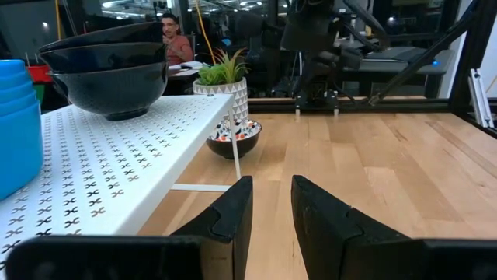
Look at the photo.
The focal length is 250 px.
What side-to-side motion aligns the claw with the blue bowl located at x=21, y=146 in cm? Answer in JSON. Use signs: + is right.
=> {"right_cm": -15.1}
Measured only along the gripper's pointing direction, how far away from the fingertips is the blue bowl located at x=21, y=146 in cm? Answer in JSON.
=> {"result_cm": 4.6}
